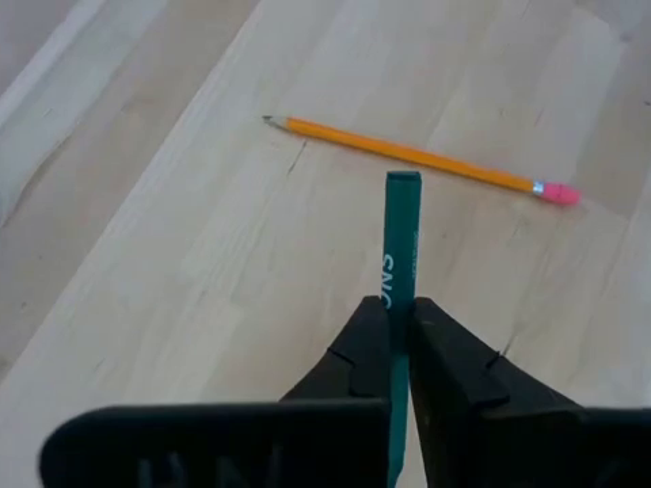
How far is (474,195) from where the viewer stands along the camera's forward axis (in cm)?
27.2

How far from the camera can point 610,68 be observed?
0.959 ft

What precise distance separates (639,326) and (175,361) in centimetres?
28.0

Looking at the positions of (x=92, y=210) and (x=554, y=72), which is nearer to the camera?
(x=92, y=210)

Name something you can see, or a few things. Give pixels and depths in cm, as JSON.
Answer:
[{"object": "pink eraser", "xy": [559, 194], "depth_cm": 26.7}]

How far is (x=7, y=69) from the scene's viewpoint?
28.0 centimetres

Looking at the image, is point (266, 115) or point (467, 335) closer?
point (467, 335)

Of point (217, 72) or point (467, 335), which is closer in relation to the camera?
point (467, 335)

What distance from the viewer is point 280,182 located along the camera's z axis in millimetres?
271

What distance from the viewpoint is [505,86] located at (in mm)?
287

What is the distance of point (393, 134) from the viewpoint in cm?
27.9

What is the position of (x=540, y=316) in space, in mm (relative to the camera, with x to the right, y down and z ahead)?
(132, 45, 258)

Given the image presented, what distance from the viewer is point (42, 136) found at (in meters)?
0.273

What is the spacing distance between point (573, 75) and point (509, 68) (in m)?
0.046

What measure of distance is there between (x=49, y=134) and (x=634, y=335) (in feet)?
1.234

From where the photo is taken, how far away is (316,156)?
0.901ft

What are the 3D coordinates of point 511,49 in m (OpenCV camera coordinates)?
(0.129, -0.134, 0.293)

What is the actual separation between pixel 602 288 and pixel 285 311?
0.651 ft
